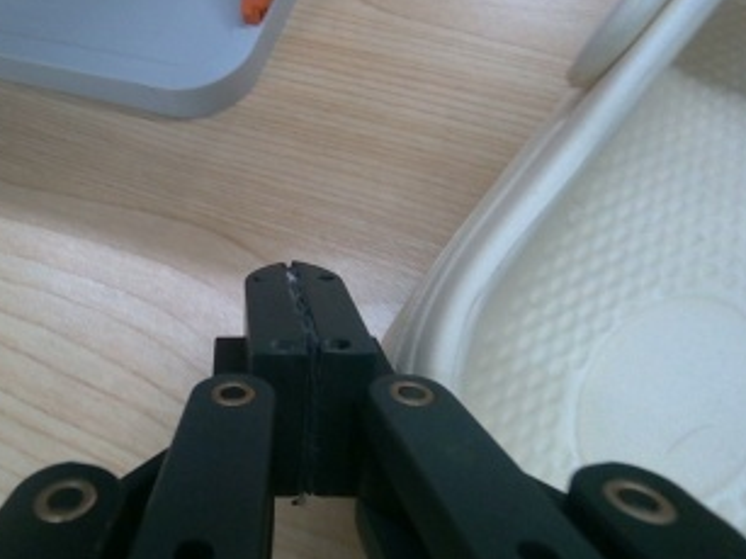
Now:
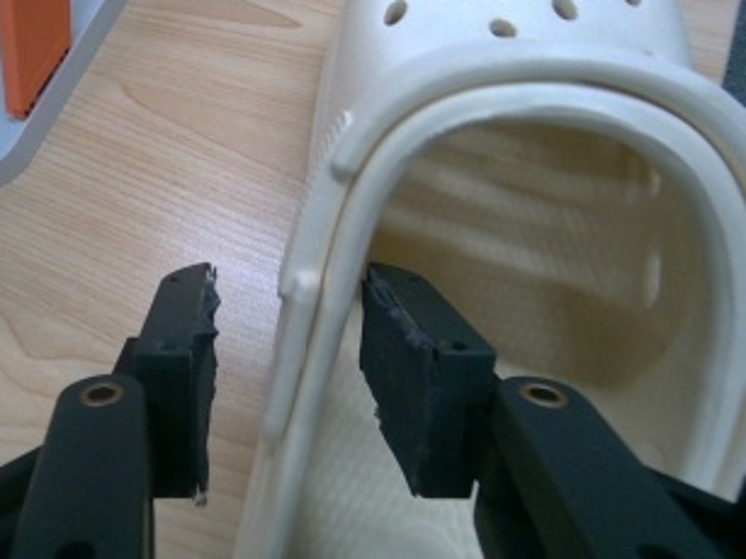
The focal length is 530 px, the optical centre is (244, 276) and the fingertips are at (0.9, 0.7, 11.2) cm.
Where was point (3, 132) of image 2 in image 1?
[232, 39]
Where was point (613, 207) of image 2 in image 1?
out of view
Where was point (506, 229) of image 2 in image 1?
out of view
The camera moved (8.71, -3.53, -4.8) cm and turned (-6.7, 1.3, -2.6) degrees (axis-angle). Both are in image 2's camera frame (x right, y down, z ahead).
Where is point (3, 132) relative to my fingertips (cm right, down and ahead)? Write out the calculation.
Match in image 1: (232, 39)
Lens distortion: small
Without the rotation = (232, 39) rotated by (6.7, -1.3, 2.6) degrees = (232, -41)
Parallax in x = 232 - 3 = 229 px
Pixels from centre = 232 - 244 = -12 px
Depth = (focal length × move right - pixels from centre × move ahead) / parallax = (530 × 8.71 - (-12) × (-4.8)) / 229 = (4616.3 - 57.6) / 229 = 4558.7 / 229 = 19.9 cm
Right of the camera = (x - centre x) × depth / focal length = (3 - 244) × 19.9 / 530 = -9.0 cm
Down from the camera = (y - centre y) × depth / focal length = (132 - 276) × 19.9 / 530 = -5.4 cm
Offset = (right, down, depth) - fingertips = (-9.0, -5.4, 19.9) - (0.9, 0.7, 11.2) = (-9.9, -6.1, 8.7) cm
Between the fingers? no
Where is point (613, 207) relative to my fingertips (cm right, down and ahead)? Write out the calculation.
Match in image 1: out of view, so can't triangulate
Estimated depth ≈ 16.5 cm
Right of the camera = (x - centre x) × depth / focal length = (613 - 244) × 16.5 / 530 = 11.5 cm
Down from the camera = (y - centre y) × depth / focal length = (207 - 276) × 16.5 / 530 = -2.1 cm
Offset = (right, down, depth) - fingertips = (11.5, -2.1, 16.5) - (0.9, 0.7, 11.2) = (10.6, -2.8, 5.3) cm
Between the fingers? no
